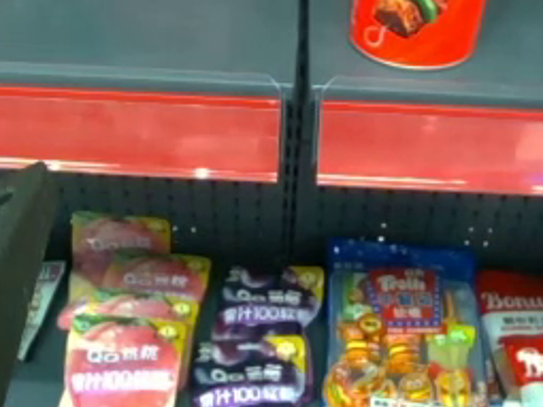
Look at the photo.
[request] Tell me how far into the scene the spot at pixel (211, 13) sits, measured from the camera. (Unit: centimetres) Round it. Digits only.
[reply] 39
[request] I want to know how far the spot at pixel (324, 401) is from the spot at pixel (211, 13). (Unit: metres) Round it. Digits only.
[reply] 0.38
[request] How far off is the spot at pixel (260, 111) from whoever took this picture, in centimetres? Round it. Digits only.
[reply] 33
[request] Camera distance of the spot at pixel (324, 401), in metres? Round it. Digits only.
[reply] 0.63
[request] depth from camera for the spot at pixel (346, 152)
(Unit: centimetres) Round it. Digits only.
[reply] 33
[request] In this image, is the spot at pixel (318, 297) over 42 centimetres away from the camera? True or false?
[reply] True.
